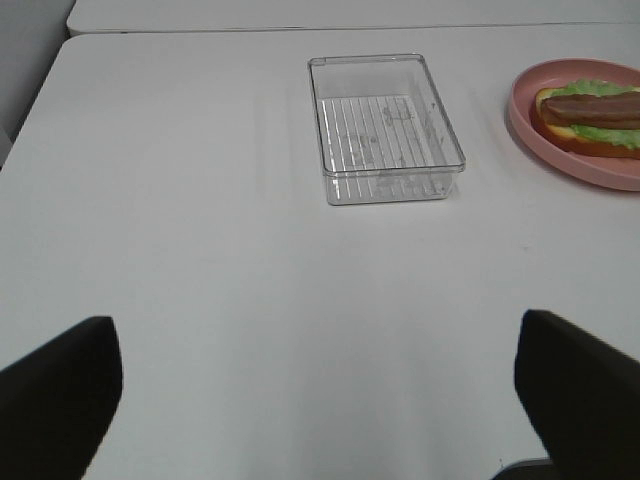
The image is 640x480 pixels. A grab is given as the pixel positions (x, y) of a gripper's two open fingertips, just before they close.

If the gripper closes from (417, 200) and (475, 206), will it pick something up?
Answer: No

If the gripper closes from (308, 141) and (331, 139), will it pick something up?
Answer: Yes

